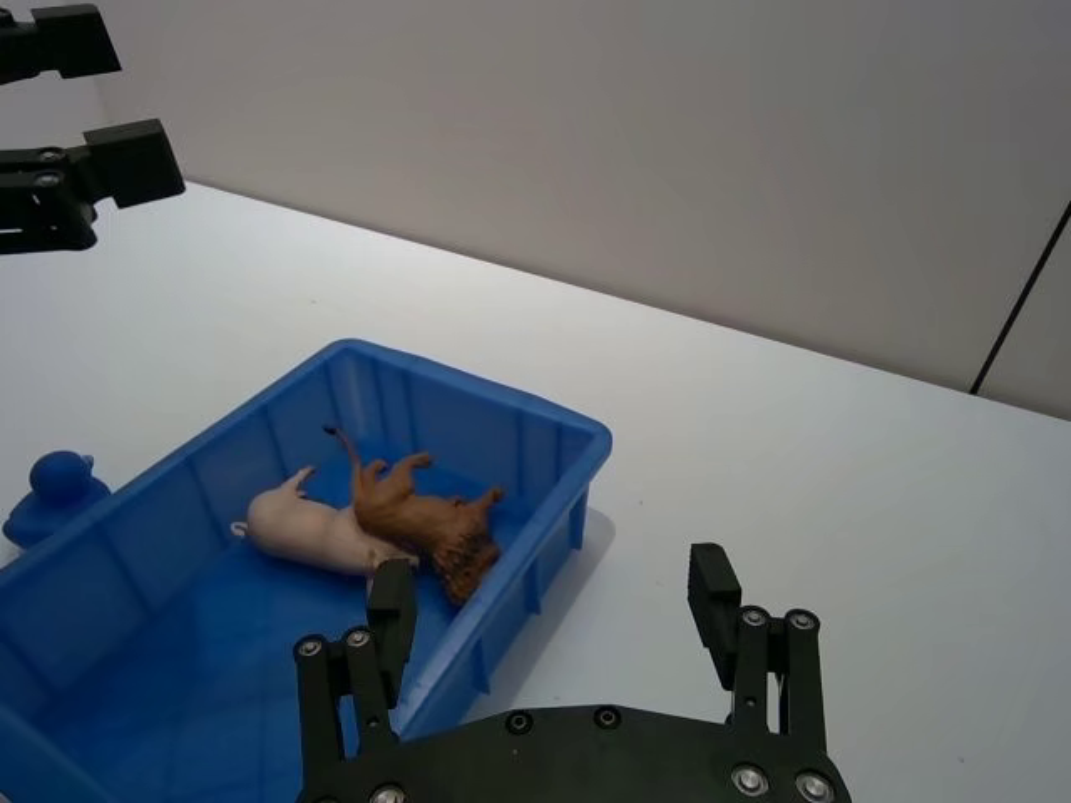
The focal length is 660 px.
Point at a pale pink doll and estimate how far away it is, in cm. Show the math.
Location: (317, 522)
Opposite edges: (262, 493), (357, 575)
Apparent size = √((357 − 262)² + (575 − 493)²) = 125 px
Real size ≈ 6.7 cm
Distance = focal length × real size / apparent size = 660 × 6.7 / 125 = 35.4 cm
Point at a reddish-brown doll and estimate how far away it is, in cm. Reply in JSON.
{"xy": [430, 516], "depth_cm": 32.8}
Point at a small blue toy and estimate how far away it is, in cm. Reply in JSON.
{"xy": [52, 487], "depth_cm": 34.7}
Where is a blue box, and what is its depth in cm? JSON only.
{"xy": [481, 387], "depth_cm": 35.5}
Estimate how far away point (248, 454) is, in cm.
34.5
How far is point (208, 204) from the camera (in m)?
0.721
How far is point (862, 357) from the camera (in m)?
0.506
